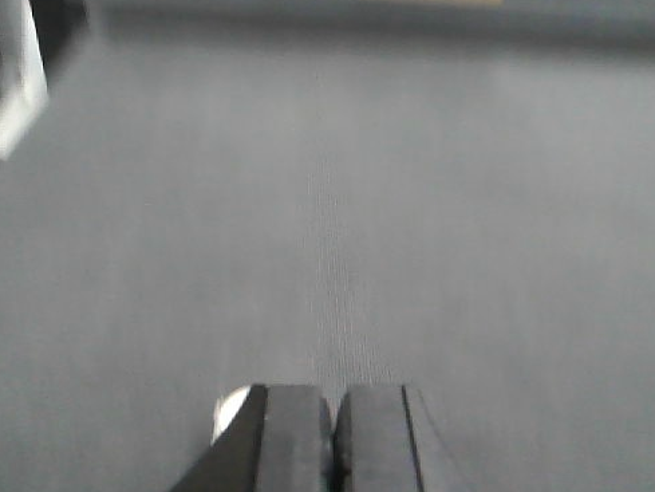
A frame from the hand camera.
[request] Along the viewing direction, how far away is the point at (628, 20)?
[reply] About 91.4 centimeters.
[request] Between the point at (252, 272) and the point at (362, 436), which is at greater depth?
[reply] The point at (252, 272).
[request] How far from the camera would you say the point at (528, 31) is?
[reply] About 91.7 centimeters.
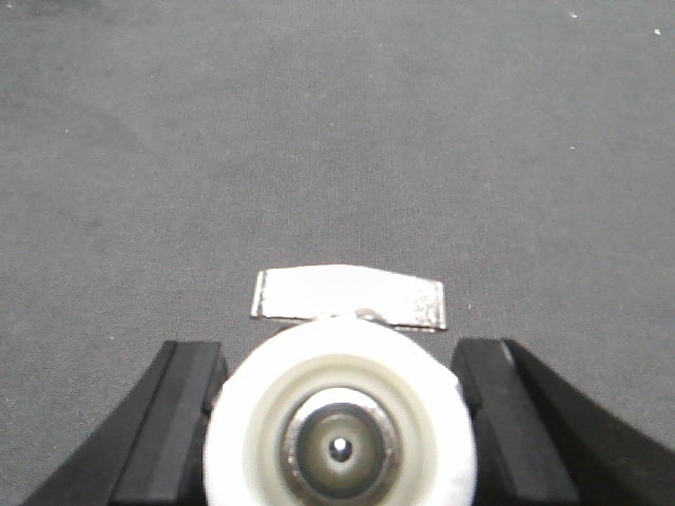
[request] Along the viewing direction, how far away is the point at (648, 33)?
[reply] About 58.4 centimeters.
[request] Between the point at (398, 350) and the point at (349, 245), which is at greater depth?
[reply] The point at (349, 245).
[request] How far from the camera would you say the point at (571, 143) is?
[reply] About 47.6 centimeters.
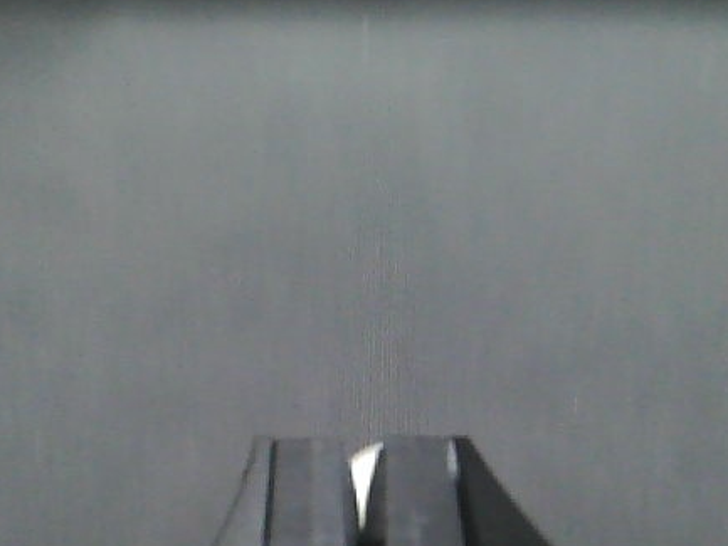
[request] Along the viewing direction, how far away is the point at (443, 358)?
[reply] About 41.6 centimeters.
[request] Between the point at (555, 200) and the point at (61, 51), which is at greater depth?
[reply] The point at (61, 51).
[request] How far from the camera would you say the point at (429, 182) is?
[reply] About 56.5 centimeters.
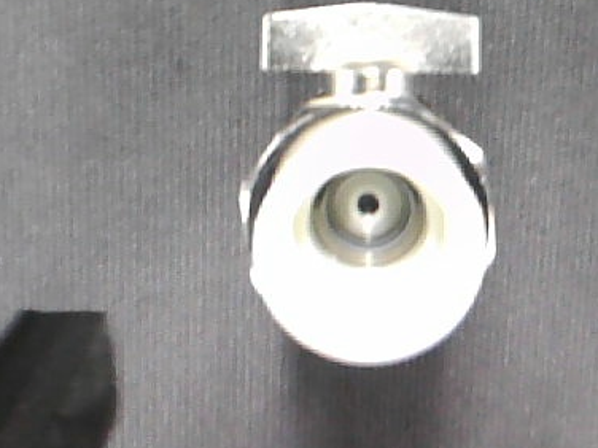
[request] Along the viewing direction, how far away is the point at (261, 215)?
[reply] About 14.2 centimeters.
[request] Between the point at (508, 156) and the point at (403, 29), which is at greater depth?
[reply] The point at (508, 156).
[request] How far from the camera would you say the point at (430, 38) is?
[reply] About 16.5 centimeters.
